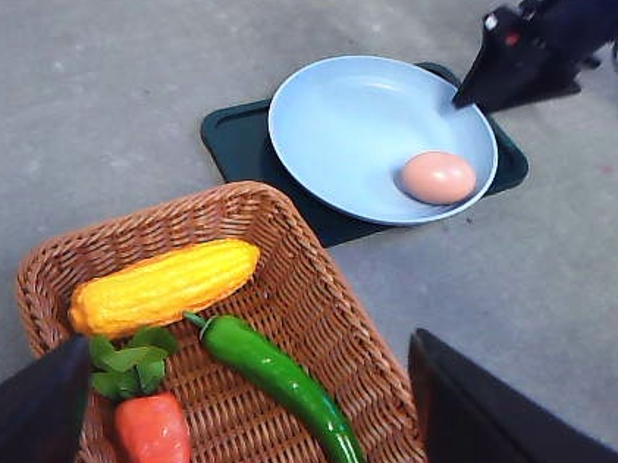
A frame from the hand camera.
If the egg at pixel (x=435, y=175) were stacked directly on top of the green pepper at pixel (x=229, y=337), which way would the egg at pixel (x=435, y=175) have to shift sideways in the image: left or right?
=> Left.
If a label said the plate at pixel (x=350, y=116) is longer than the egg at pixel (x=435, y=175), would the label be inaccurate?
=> No.
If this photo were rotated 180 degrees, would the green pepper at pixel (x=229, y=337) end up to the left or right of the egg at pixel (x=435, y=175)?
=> Right.
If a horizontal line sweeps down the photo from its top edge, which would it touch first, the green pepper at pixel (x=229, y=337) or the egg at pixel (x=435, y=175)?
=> The egg.
